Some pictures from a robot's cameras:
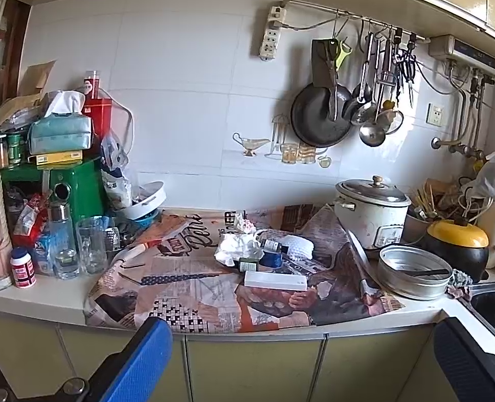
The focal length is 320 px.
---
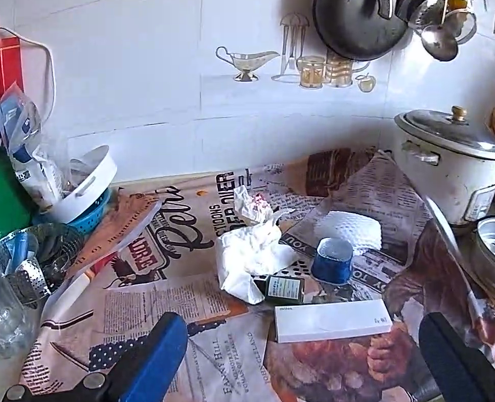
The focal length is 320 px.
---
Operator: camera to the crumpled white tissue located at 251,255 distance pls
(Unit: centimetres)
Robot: 46.1
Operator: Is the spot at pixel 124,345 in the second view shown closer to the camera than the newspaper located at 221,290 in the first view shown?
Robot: Yes.
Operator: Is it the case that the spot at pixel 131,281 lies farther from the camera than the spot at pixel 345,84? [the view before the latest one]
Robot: No.
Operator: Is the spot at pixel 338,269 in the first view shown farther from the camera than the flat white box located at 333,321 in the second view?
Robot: Yes.
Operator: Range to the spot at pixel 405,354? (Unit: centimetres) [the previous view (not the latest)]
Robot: 74.7
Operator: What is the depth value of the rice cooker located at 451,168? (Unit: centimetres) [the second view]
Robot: 47.5
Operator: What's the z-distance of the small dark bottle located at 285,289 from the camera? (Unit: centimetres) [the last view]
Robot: 41.1
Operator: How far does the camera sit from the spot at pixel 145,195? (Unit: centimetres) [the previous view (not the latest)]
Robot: 99.5
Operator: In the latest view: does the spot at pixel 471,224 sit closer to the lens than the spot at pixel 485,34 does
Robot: Yes.
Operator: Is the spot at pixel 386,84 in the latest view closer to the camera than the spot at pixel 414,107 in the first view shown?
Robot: Yes.
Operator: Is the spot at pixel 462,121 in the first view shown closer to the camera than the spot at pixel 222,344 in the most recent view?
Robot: No.
